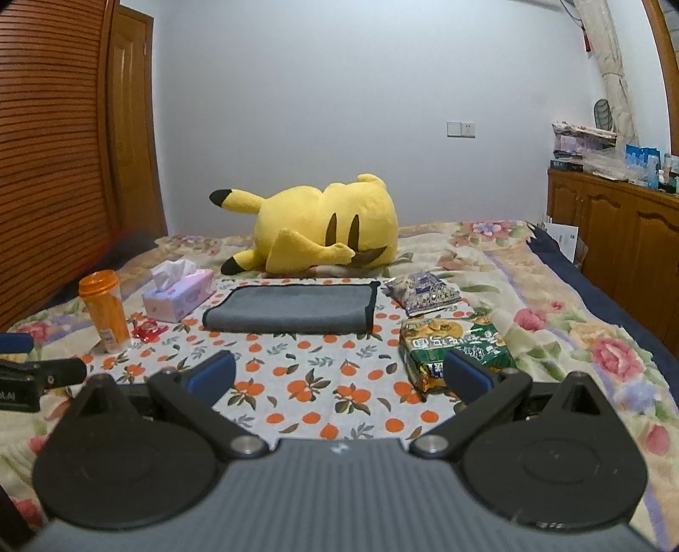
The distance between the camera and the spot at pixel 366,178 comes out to 846 mm.
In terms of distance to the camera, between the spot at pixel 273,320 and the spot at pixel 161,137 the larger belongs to the spot at pixel 161,137.
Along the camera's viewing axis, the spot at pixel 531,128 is 1517 mm out.
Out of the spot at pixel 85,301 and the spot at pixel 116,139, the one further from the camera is the spot at pixel 116,139.
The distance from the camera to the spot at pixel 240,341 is 491 mm.
